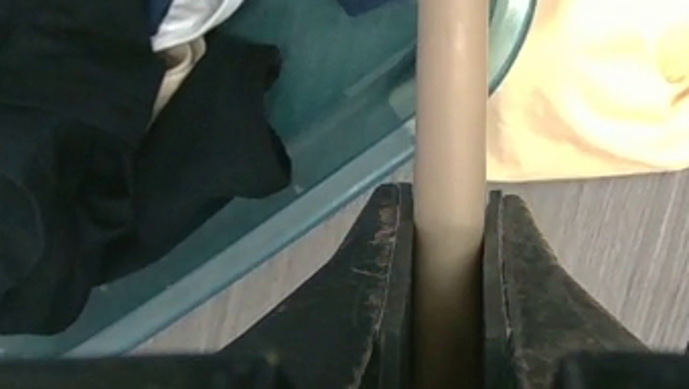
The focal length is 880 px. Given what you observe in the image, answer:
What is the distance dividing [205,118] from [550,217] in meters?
0.17

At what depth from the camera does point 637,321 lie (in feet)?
1.40

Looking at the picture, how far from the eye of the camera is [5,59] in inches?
13.60

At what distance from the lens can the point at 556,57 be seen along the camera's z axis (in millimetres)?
356

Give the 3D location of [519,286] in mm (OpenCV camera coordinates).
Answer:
(20, 10, 98)

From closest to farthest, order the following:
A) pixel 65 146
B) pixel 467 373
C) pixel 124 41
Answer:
1. pixel 467 373
2. pixel 65 146
3. pixel 124 41

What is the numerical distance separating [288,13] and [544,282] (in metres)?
0.33

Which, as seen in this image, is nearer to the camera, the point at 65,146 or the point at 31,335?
the point at 65,146

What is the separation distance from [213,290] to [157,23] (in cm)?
11.4

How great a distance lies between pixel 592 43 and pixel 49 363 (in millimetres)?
349

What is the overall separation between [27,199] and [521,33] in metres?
0.19

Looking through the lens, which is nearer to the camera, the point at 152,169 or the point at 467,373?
the point at 467,373

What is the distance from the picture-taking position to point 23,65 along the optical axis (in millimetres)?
344

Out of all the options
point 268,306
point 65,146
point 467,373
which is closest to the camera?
point 467,373

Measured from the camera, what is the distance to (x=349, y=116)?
415 mm

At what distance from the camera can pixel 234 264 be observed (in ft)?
1.18

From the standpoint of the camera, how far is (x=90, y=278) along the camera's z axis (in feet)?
1.28

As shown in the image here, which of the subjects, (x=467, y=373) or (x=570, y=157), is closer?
(x=467, y=373)

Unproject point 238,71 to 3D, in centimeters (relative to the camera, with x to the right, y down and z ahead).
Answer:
(-4.3, -5.1, 36.8)

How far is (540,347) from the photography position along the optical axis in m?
0.08

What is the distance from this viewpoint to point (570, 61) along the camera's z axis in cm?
35.7

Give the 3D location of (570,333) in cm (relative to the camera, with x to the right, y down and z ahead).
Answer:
(2.2, 1.4, 8.6)

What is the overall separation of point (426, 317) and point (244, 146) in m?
0.25
